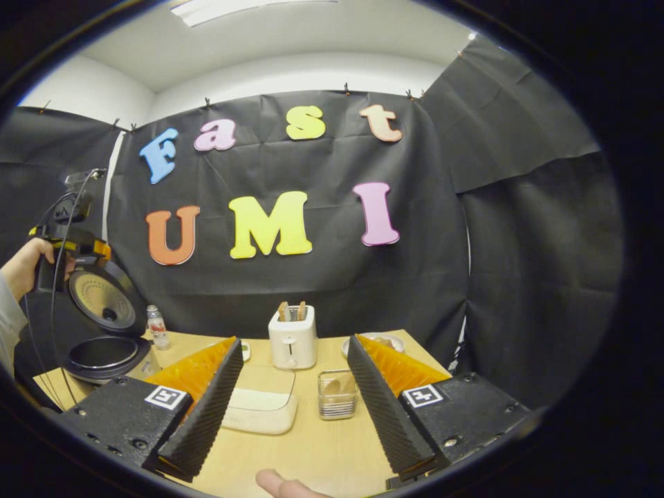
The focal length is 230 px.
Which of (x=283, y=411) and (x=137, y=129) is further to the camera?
(x=137, y=129)

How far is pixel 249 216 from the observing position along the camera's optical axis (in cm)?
92.4

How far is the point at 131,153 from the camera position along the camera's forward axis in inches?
30.95

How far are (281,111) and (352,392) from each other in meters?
1.340

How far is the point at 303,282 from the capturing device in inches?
35.83

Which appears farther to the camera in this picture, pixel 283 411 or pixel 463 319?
pixel 463 319

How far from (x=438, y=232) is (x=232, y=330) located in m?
1.069

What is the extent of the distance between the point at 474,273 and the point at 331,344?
2.430 ft

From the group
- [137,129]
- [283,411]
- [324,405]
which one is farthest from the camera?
[137,129]

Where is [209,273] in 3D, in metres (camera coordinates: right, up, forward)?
(-0.531, -0.123, 0.859)

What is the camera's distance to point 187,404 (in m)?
0.053

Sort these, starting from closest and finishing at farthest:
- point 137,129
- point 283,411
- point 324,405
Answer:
point 283,411 → point 324,405 → point 137,129

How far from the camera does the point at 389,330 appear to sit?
3.017ft

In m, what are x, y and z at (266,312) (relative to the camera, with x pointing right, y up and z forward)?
(-0.272, -0.310, 0.883)

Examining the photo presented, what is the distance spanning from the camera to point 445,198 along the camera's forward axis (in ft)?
3.154

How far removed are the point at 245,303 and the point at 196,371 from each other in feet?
2.839

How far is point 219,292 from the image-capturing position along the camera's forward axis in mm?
859

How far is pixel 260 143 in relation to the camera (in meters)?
0.934

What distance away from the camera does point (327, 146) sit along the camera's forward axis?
3.206ft

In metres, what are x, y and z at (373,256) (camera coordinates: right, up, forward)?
(0.179, -0.034, 0.930)

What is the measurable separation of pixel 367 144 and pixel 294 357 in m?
1.069

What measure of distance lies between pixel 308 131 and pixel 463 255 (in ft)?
3.333

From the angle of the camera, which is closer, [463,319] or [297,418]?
[297,418]
